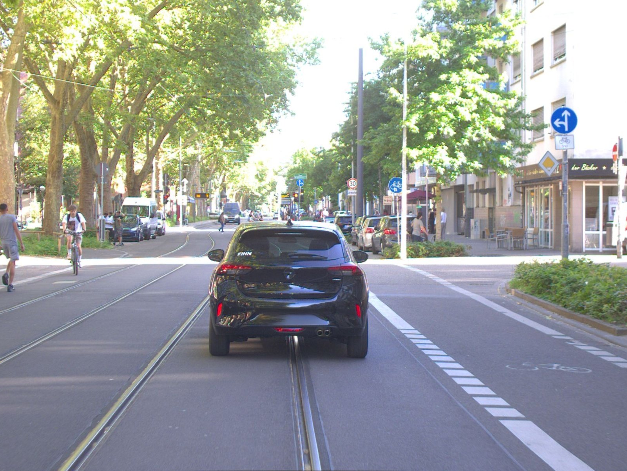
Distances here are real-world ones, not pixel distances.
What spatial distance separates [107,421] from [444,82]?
39.3 metres

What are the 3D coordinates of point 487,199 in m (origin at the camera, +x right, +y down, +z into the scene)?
(9.43, -1.96, 73.02)

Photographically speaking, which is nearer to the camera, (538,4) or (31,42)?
(31,42)

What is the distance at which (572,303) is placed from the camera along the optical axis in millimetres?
23225

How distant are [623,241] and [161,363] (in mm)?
32510

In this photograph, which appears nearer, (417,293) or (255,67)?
(417,293)

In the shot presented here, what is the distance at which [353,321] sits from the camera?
530 inches

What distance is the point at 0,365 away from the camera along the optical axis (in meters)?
13.7

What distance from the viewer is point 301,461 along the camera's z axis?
8.39 metres

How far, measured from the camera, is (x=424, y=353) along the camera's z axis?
50.4 feet

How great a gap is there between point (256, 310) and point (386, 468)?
5.27 meters

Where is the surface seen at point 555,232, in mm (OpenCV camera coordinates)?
(9742, -103, 54334)

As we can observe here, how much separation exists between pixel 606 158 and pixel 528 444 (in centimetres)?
4057

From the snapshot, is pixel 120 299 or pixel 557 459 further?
pixel 120 299

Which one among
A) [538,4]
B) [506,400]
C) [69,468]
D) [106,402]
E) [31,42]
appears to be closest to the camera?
[69,468]

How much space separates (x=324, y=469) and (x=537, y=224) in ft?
166

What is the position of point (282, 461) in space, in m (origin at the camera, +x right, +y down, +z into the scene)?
(-0.20, 1.40, 8.37)

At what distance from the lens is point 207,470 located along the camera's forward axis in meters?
8.08

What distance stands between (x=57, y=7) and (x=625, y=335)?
1300 inches

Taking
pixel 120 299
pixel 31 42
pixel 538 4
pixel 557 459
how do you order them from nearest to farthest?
pixel 557 459
pixel 120 299
pixel 31 42
pixel 538 4

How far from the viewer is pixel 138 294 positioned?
83.1 ft

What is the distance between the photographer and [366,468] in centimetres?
828

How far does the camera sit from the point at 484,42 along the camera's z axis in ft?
159
